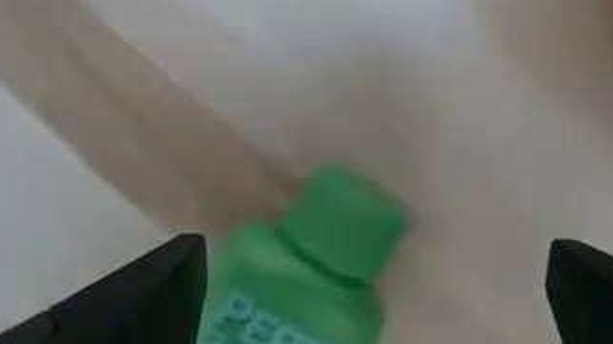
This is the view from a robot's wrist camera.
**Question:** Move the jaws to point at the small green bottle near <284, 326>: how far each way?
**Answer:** 0.7 inches to the left and 0.6 inches down in the gripper's frame.

